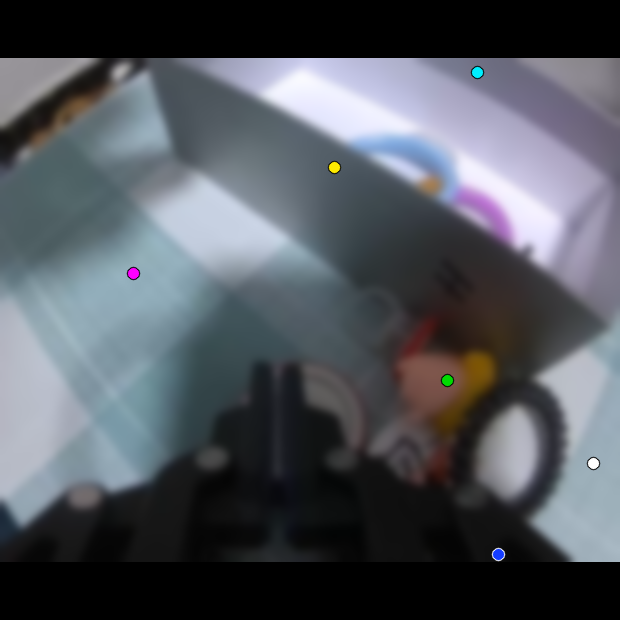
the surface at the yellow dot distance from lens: 0.11 m
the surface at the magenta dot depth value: 0.15 m
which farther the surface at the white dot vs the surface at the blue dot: the surface at the white dot
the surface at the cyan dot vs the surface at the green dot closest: the surface at the green dot
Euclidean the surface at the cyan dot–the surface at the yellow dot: 0.10 m
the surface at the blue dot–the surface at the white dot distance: 0.11 m
